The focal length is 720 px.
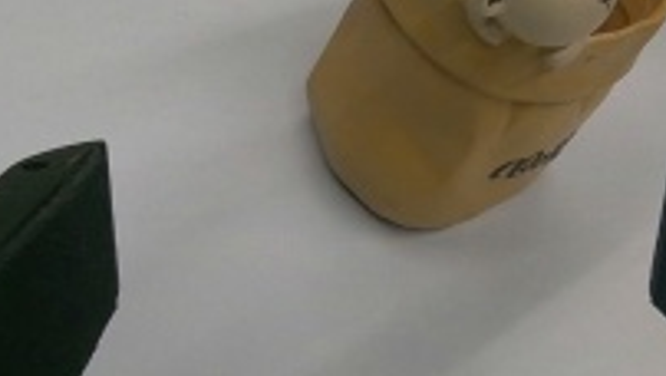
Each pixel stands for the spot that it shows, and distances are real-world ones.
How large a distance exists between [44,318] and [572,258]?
0.179 m

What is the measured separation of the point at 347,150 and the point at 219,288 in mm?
52

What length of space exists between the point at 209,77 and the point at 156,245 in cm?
6.3

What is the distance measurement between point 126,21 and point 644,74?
0.650 feet

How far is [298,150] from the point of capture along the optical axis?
223 millimetres

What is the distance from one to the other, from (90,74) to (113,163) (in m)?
0.034

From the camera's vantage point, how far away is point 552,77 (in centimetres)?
16.4

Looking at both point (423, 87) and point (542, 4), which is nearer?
point (542, 4)

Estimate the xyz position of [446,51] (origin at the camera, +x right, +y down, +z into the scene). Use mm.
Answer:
(26, -32, 164)

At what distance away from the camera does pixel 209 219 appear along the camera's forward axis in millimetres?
202

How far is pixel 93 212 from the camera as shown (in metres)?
0.092

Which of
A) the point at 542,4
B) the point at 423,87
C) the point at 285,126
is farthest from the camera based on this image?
the point at 285,126

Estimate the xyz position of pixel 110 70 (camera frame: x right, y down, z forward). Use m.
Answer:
(-0.069, -0.036, 0.222)

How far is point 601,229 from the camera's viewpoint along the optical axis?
233 millimetres

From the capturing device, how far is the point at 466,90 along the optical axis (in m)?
0.169

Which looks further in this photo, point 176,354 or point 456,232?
point 456,232

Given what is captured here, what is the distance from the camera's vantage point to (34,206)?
8.1cm

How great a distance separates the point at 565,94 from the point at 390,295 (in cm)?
7.2

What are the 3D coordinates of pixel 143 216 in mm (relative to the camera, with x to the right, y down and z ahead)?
(-52, 8, 198)

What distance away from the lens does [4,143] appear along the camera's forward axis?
0.200m

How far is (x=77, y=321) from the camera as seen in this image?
8.8 centimetres

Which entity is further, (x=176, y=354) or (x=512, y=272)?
(x=512, y=272)

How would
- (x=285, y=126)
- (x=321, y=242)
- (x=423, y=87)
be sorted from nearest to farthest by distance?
(x=423, y=87), (x=321, y=242), (x=285, y=126)
